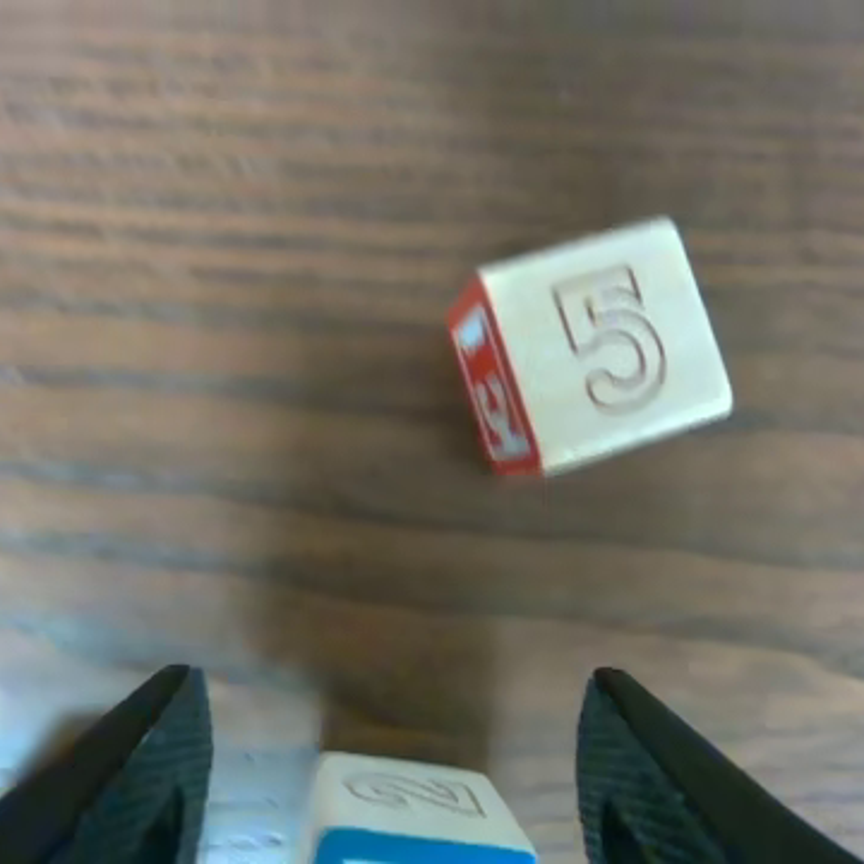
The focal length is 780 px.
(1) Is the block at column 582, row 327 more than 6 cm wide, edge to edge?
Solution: No.
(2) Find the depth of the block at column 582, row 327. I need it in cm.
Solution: 10.8
